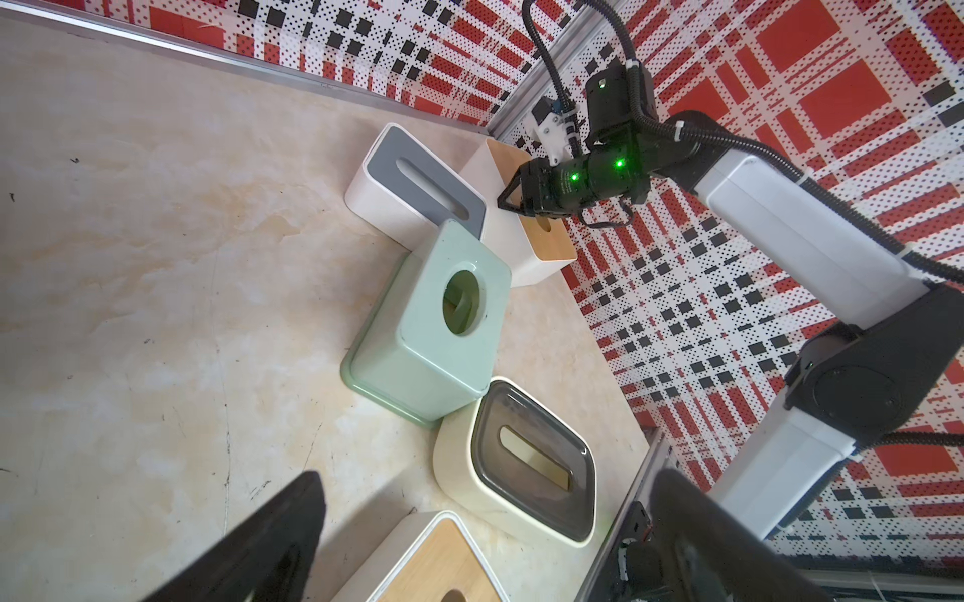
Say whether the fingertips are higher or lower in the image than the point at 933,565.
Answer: higher
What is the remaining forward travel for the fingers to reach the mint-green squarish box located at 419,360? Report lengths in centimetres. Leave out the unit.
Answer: 17.6
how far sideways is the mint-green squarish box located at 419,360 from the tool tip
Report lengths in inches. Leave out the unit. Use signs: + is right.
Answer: -2.3
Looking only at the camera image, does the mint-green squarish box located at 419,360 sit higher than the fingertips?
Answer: yes
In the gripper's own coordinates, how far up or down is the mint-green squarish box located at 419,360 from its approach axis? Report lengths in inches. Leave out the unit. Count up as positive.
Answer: -3.5
